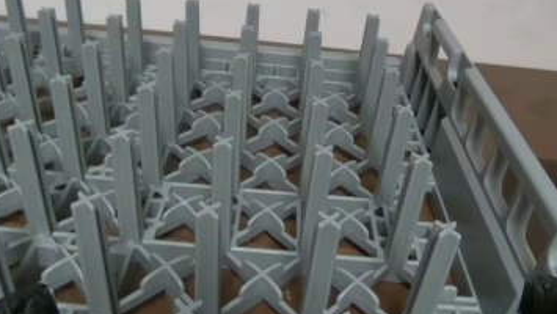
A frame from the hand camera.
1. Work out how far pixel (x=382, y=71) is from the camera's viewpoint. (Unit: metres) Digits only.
0.434
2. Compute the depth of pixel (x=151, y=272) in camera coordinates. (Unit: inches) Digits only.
12.0
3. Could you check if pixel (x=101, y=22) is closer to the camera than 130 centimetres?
Yes
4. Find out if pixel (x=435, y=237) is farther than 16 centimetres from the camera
Yes
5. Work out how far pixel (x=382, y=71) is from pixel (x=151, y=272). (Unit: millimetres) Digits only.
252
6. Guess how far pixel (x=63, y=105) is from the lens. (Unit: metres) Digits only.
0.327
